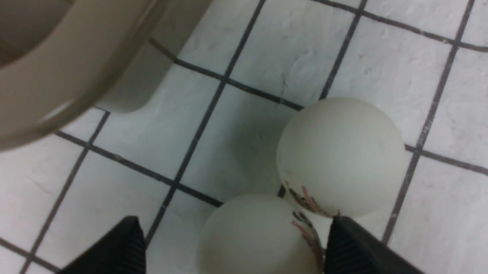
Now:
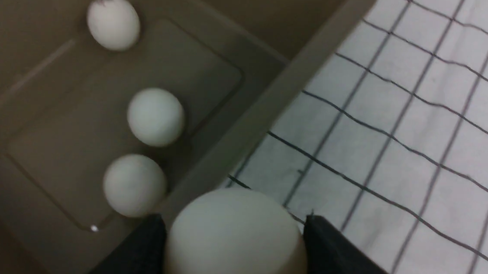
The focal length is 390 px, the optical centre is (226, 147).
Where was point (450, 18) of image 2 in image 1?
out of view
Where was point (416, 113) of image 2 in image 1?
out of view
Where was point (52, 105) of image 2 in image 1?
out of view
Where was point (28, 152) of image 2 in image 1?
out of view
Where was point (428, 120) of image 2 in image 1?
out of view
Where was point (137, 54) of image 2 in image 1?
out of view
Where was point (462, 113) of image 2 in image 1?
out of view
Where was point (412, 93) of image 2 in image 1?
out of view
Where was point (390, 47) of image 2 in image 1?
out of view
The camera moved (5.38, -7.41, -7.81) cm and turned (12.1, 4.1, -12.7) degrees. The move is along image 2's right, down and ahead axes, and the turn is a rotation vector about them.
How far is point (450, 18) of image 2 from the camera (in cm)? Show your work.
In image 1: out of view, so can't triangulate
Estimated depth ≈ 35.5 cm
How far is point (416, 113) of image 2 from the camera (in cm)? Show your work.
In image 1: out of view, so can't triangulate
Estimated depth ≈ 30.7 cm
